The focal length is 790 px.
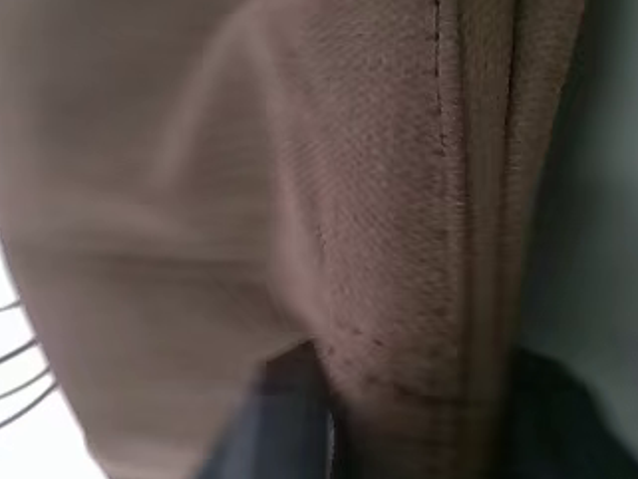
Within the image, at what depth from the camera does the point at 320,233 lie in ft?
0.27

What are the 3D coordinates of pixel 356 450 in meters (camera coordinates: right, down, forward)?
(0.004, 0.021, 0.077)

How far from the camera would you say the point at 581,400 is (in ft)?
0.23

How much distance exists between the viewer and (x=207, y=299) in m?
0.12

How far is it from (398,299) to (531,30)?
2.8 cm

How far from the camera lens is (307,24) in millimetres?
77

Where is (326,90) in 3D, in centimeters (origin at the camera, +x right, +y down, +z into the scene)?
(0.1, -1.4, 7.6)

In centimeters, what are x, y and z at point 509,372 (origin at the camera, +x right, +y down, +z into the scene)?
(1.8, 1.3, 7.3)

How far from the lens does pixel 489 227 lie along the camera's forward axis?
0.07 meters

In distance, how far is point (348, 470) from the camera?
0.08 metres

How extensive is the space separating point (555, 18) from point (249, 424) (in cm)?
4.7

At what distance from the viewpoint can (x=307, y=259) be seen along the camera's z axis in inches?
3.57

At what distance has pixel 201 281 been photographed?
0.12 metres

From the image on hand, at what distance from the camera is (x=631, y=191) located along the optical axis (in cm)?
7.7
